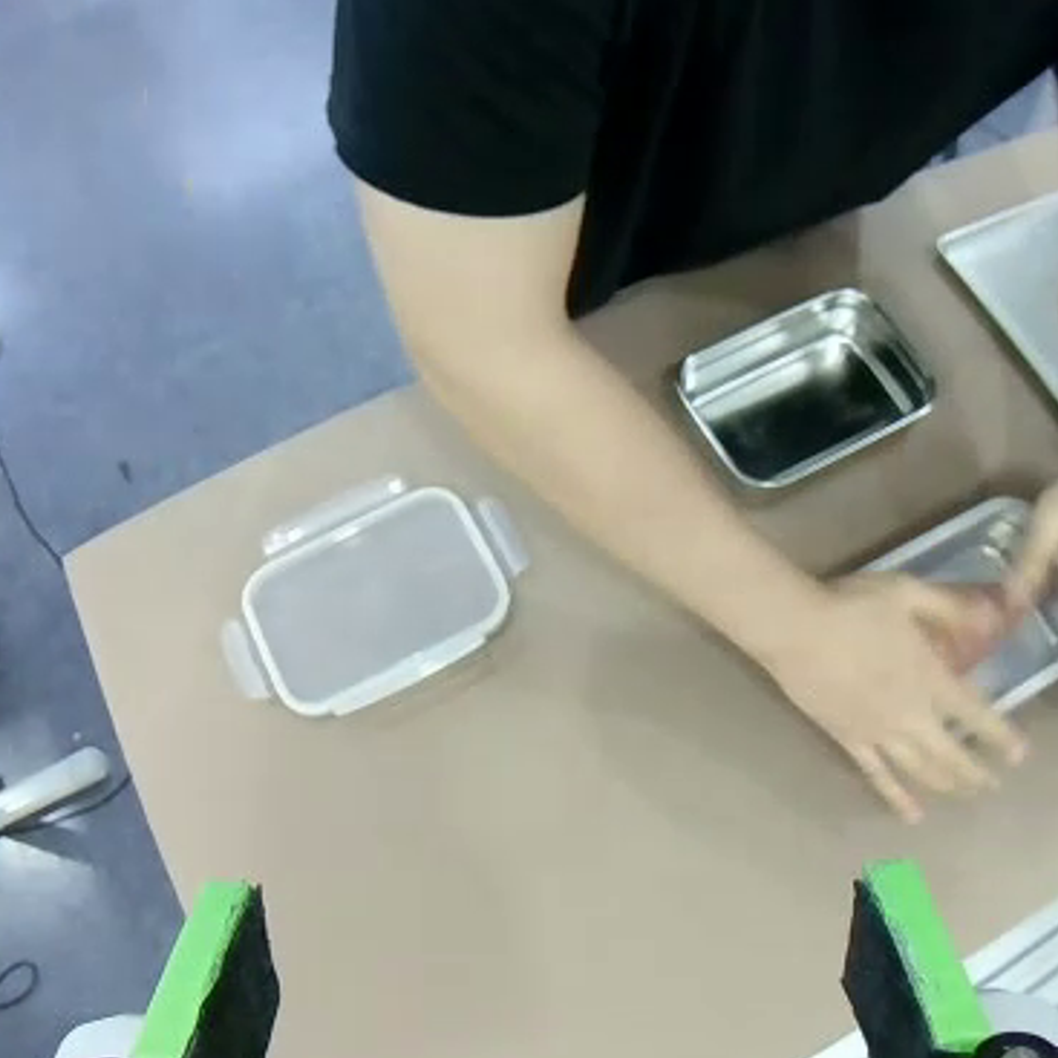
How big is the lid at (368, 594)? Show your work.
Actual size ≈ 21.0 cm
Edge pixels: (254, 647), (508, 531)
Size in pixels = √((508 − 254)² + (647 − 531)²) = 279 px
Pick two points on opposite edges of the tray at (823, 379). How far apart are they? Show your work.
Actual size ≈ 12.3 cm
Edge pixels: (770, 319), (842, 458)
Size in pixels = √((842 − 770)² + (458 − 319)²) = 157 px
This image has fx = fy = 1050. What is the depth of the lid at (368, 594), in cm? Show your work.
Depth = focal length × actual size ÷ size in pixels = 1050 × 21.0 ÷ 279 = 79.0 cm
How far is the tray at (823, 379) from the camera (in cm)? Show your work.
Depth = focal length × actual size ÷ size in pixels = 1050 × 12.3 ÷ 157 = 82.3 cm
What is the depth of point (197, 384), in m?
1.868
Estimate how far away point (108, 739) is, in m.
1.655
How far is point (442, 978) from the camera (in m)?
0.681
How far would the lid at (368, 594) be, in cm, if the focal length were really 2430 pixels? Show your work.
Depth = focal length × actual size ÷ size in pixels = 2430 × 21.0 ÷ 279 = 182.9 cm
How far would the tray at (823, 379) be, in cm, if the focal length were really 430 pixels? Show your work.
Depth = focal length × actual size ÷ size in pixels = 430 × 12.3 ÷ 157 = 33.7 cm
